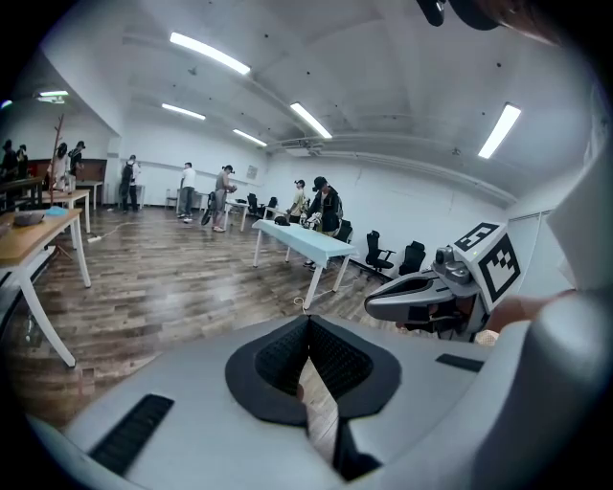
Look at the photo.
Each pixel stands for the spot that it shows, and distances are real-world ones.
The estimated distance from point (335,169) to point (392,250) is 295 cm.
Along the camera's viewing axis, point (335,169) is 424 cm out.
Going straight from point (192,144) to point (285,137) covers 334 cm.
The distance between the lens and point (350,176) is 399 cm.
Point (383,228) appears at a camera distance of 346 cm.
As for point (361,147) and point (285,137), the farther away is point (285,137).
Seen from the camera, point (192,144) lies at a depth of 352 cm.
